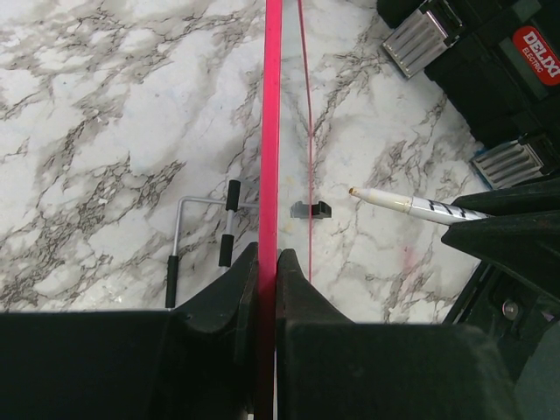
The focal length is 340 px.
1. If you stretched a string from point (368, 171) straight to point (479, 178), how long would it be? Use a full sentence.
The estimated distance from point (479, 178) to point (368, 171) is 20.2 cm.
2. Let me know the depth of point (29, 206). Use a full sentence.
The depth of point (29, 206) is 32.0 cm.
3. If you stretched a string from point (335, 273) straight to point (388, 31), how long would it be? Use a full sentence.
Point (335, 273) and point (388, 31) are 37.2 cm apart.
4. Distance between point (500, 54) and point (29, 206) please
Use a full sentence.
Point (500, 54) and point (29, 206) sit about 54.6 cm from each other.
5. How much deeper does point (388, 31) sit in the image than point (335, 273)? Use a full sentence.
The depth gap between point (335, 273) and the farther point (388, 31) is 9.2 cm.
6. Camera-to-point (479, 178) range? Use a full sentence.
Seen from the camera, point (479, 178) lies at a depth of 52.6 cm.
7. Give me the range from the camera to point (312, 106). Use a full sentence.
Point (312, 106) appears at a camera distance of 44.4 cm.
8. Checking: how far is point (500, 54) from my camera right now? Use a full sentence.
The camera is separated from point (500, 54) by 41.3 cm.
